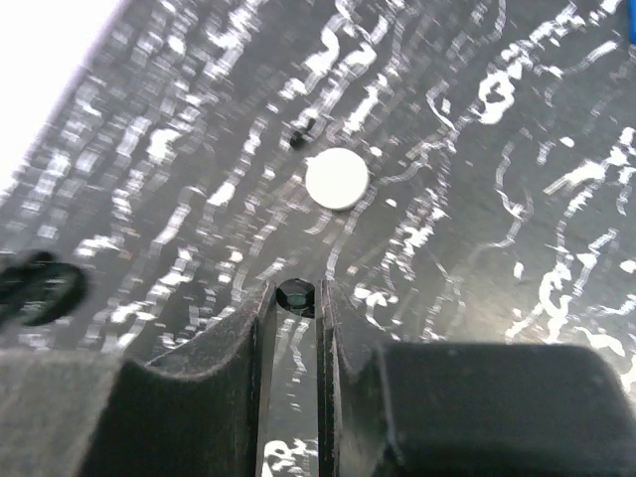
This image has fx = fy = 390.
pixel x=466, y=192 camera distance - 28.4cm
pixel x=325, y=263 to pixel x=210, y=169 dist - 16.9cm
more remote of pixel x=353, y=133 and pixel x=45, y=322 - pixel x=353, y=133
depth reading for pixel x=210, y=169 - 39.8cm
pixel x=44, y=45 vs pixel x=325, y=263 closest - pixel x=325, y=263
